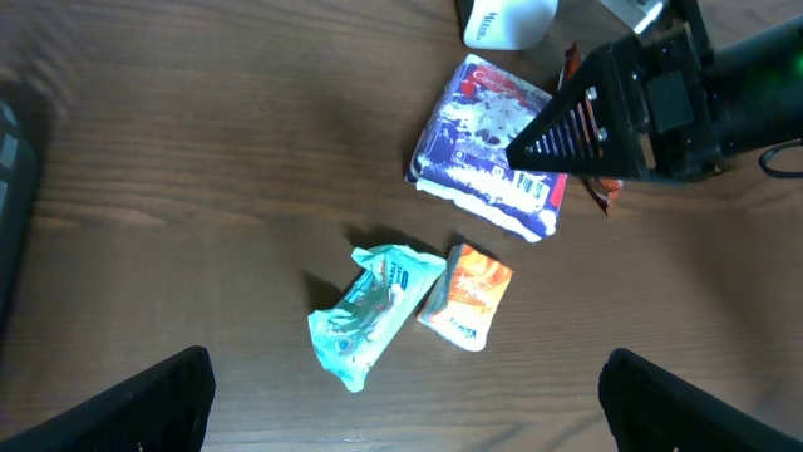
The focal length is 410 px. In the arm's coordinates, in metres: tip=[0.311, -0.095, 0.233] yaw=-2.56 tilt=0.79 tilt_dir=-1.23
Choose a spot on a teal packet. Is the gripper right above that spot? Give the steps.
Teal packet: at (353, 328)
Where the gripper would land: (334, 358)
Gap right in the image ≈ 0.012 m
Gap up in the image ≈ 0.021 m
Image right, in the arm's axes = (cos(yaw), sin(yaw)) = (cos(-2.56), sin(-2.56)) = (-0.836, -0.549)
Image up, in the arm's axes = (-sin(yaw), cos(yaw)) = (0.549, -0.836)
Move = gap right × image right + gap up × image up = 0.012 × (-0.836, -0.549) + 0.021 × (0.549, -0.836) = (0.001, -0.024) m
Goal = tip + move = (0.311, -0.095) + (0.001, -0.024) = (0.312, -0.119) m
Length of the move = √(0.001² + (-0.024)²) = 0.024 m
Lined up (within 0.02 m)? 0.024 ≥ 0.02, so no
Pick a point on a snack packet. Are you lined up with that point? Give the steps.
Snack packet: at (458, 312)
Where the gripper would land: (334, 358)
Gap right in the image ≈ 0.094 m
Gap up in the image ≈ 0.035 m
Image right, in the arm's axes = (cos(yaw), sin(yaw)) = (cos(-2.56), sin(-2.56)) = (-0.836, -0.549)
Image up, in the arm's axes = (-sin(yaw), cos(yaw)) = (0.549, -0.836)
Move = gap right × image right + gap up × image up = 0.094 × (-0.836, -0.549) + 0.035 × (0.549, -0.836) = (-0.059, -0.081) m
Goal = tip + move = (0.311, -0.095) + (-0.059, -0.081) = (0.252, -0.176) m
Length of the move = √((-0.059)² + (-0.081)²) = 0.100 m
Lined up (within 0.02 m)? 0.100 ≥ 0.02, so no
